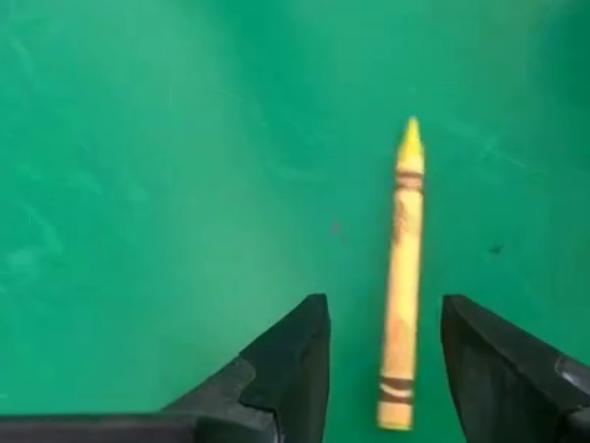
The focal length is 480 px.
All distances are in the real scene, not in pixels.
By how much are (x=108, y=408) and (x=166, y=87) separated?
0.363 feet

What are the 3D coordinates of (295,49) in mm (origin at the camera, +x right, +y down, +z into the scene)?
(0, -64, 179)

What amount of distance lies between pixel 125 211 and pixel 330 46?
0.306ft

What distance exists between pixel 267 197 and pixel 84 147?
7.2 centimetres

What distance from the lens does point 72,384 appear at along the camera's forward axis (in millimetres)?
148

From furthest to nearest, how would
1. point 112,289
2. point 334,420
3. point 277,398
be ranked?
point 112,289
point 334,420
point 277,398

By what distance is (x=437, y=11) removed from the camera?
0.575 feet

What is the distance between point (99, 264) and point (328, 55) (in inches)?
4.24

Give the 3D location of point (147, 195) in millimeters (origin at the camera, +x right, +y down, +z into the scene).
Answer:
(-49, -9, 167)

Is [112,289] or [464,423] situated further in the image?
[112,289]

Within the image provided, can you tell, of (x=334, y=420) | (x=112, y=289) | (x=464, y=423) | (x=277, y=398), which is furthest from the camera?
(x=112, y=289)

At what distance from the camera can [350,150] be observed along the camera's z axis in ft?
0.527

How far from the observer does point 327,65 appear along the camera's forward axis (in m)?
0.174

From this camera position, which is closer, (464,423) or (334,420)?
(464,423)

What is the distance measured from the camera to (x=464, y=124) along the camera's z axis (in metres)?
0.158

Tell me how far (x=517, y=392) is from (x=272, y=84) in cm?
13.8

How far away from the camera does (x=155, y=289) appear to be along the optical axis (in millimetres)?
154

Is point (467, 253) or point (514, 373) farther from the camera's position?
point (467, 253)

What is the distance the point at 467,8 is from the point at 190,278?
139 mm

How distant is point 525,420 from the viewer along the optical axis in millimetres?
63

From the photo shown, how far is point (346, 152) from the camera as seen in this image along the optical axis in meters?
0.161

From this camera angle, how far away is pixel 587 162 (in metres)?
0.146

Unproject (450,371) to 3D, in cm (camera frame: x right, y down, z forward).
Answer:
(3.2, 3.1, 9.4)
